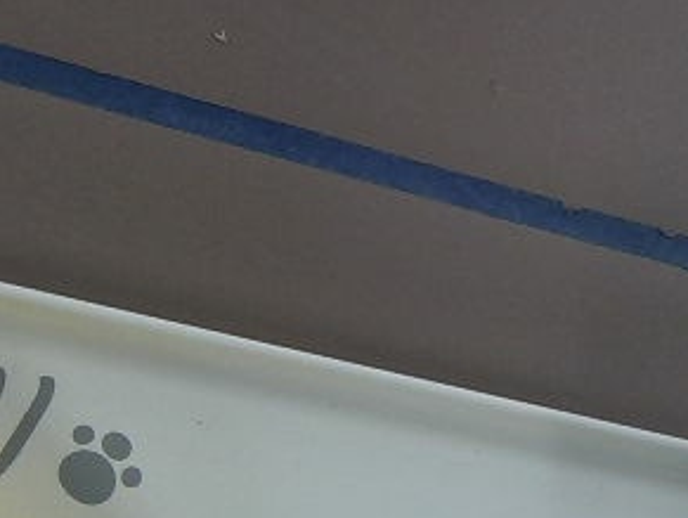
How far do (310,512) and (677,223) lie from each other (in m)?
0.137

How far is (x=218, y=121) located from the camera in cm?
30.2

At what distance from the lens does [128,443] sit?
0.930 ft

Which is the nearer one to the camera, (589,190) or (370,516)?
(370,516)

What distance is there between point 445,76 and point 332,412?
0.332ft

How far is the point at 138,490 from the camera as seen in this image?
0.927 feet

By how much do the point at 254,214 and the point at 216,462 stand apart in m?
0.066

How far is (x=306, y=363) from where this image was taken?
0.288m

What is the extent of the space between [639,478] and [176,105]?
6.50 inches

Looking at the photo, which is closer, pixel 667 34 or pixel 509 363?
pixel 509 363

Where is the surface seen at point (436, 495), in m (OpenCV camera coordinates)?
(0.025, 0.064, 0.296)

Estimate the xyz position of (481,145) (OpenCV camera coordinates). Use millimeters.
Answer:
(40, -33, 315)

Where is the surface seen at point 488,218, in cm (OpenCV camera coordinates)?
(4.1, -1.1, 31.2)

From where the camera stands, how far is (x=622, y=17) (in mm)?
329

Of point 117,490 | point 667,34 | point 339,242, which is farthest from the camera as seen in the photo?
point 667,34

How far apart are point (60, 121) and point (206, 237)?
0.159 feet

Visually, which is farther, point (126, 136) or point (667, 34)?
point (667, 34)

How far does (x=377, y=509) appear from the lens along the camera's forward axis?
292mm

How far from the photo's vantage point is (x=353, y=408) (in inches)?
11.60

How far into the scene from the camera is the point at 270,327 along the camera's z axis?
0.296 m

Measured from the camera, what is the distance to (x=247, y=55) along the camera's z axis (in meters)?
0.306

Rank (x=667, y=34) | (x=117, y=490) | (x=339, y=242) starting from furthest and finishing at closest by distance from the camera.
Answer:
(x=667, y=34), (x=339, y=242), (x=117, y=490)

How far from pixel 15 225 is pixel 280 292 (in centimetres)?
7.0
